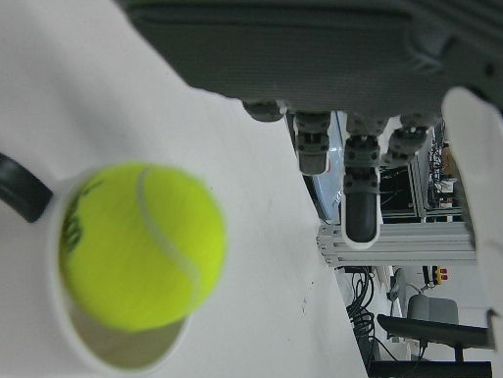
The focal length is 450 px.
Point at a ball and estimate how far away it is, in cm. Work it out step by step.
Location: (137, 247)
Endpoints: (60, 247), (225, 247)
Size in pixels = 225 - 60 = 165 px
True size ≈ 6.1 cm
Distance = focal length · true size / size in pixels = 450 · 6.1 / 165 = 16.6 cm
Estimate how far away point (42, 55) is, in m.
0.267
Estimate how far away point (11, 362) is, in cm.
22.3
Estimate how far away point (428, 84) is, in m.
0.086
